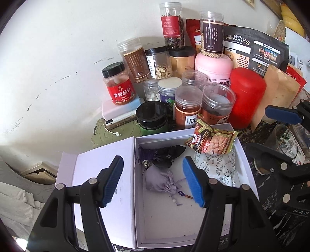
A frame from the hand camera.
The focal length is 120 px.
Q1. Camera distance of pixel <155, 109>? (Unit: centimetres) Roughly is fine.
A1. about 27 cm

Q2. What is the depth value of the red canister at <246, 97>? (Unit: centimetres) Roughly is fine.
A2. about 21 cm

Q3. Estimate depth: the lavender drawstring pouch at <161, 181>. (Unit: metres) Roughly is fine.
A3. about 0.21 m

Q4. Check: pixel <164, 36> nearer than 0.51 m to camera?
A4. yes

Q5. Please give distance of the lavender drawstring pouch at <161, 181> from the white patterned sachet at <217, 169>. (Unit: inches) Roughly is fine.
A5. about 4 in

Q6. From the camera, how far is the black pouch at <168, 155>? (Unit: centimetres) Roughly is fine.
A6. about 25 cm

